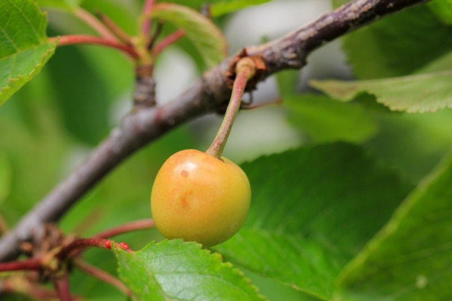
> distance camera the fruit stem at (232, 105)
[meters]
0.189 meters
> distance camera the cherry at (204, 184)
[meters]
0.181 meters
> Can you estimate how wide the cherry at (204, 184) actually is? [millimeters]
19 millimeters
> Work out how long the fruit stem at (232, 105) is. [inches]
0.9 inches
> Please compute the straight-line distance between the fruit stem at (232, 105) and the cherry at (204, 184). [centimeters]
1.9 centimeters
